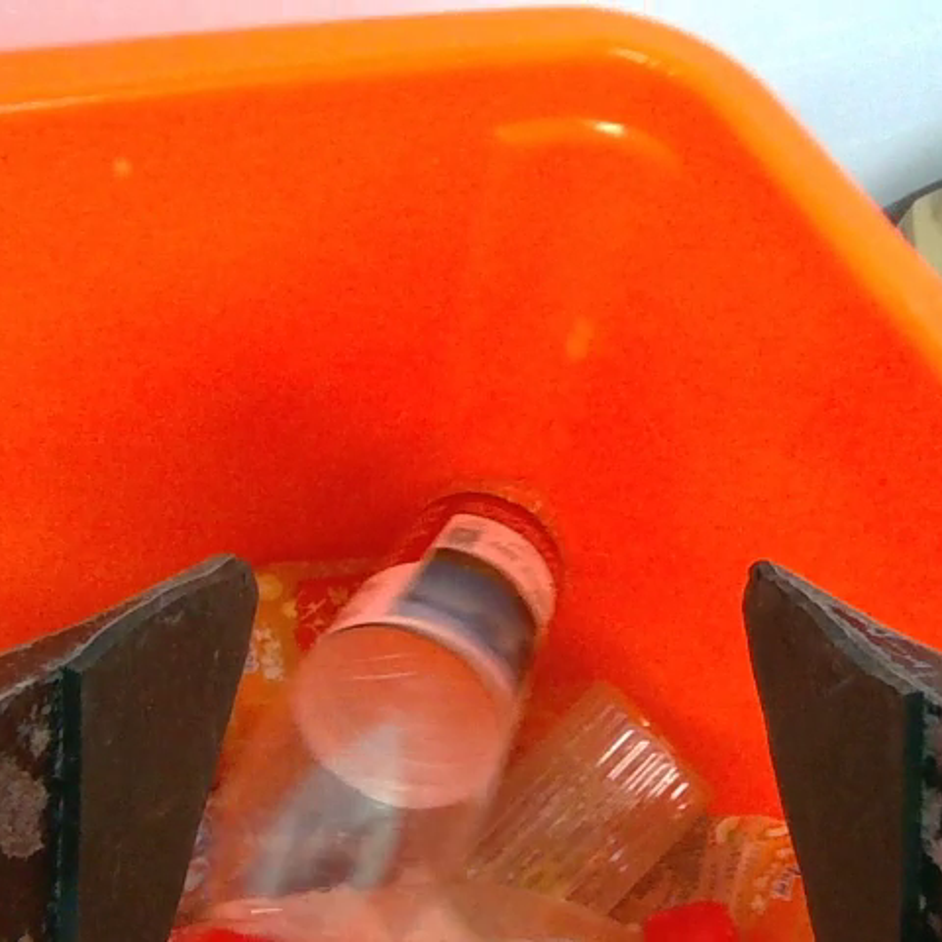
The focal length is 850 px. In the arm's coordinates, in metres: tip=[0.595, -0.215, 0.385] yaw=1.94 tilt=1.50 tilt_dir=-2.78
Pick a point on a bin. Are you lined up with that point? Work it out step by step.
Bin: pixel (161, 295)
Spot straight below the gripper: (442, 749)
Gap right in the image: about -0.081 m
Gap up in the image: about 0.079 m
Image right, in the arm's axes = (cos(yaw), sin(yaw)) = (cos(1.94), sin(1.94)) = (-0.361, 0.933)
Image up, in the arm's axes = (-sin(yaw), cos(yaw)) = (-0.933, -0.361)
Move = gap right * image right + gap up * image up = -0.081 * (-0.361, 0.933) + 0.079 * (-0.933, -0.361) = (-0.044, -0.104) m
Target = tip + move = (0.595, -0.215) + (-0.044, -0.104) = (0.551, -0.319) m
Distance to move = sqrt((-0.044)^2 + (-0.104)^2) = 0.113 m
Lined up (within 0.02 m)? 0.113 >= 0.02, so no
